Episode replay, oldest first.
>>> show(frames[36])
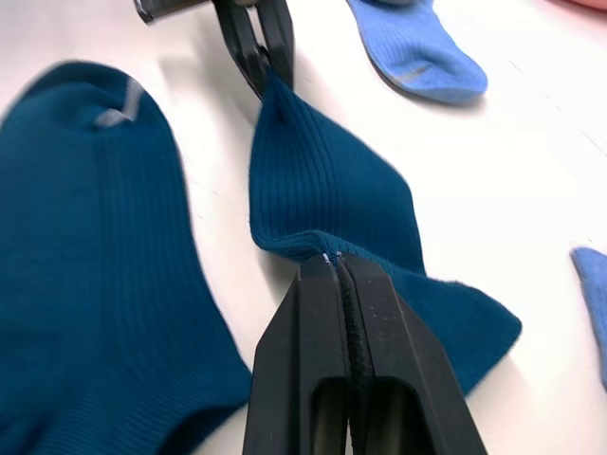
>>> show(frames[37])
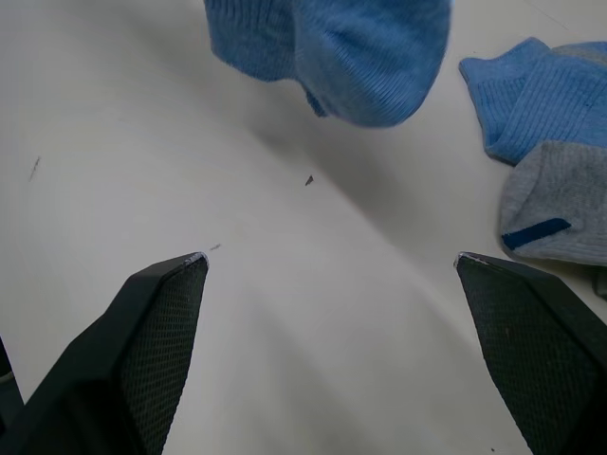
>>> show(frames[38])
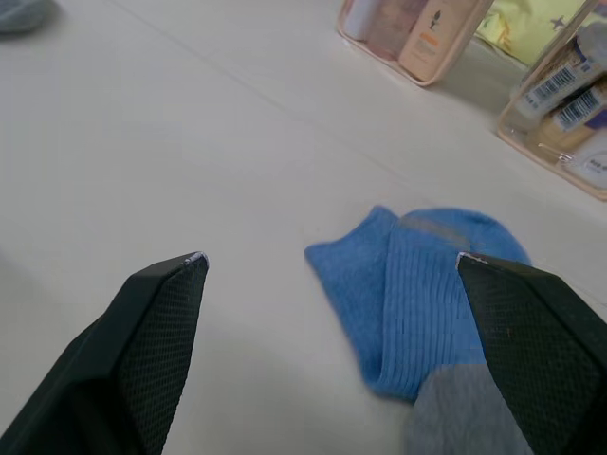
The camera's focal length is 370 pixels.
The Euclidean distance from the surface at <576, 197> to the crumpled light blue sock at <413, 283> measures 21 cm.
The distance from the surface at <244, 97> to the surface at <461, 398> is 22 cm.
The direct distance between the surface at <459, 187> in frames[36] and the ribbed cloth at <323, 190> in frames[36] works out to 10 cm.
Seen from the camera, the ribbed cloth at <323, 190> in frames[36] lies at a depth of 15 cm.
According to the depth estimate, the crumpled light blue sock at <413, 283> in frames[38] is 18 cm from the camera.
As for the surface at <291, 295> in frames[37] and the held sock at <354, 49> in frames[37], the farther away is the surface at <291, 295> in frames[37].
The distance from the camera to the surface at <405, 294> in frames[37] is 18 cm.
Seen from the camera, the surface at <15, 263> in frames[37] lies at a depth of 18 cm.
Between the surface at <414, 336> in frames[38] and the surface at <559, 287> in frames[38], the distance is 10 cm.
